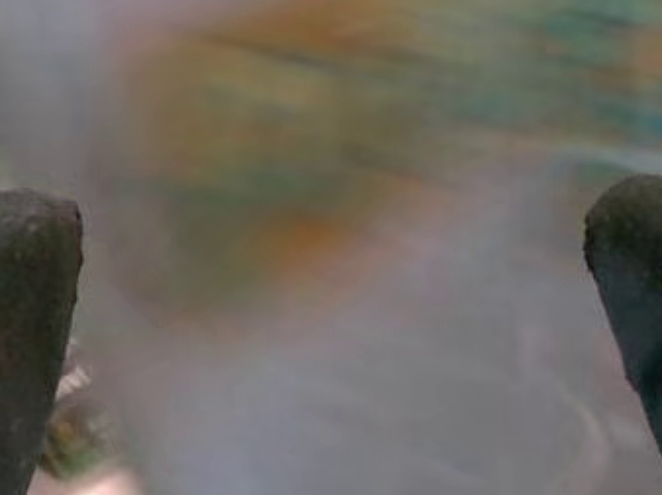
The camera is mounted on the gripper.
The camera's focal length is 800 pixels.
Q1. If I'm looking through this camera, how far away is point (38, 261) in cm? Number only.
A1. 8.3

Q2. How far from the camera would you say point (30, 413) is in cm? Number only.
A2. 8.2

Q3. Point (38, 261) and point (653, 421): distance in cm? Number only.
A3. 6.9

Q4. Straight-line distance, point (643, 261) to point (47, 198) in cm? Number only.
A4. 6.8

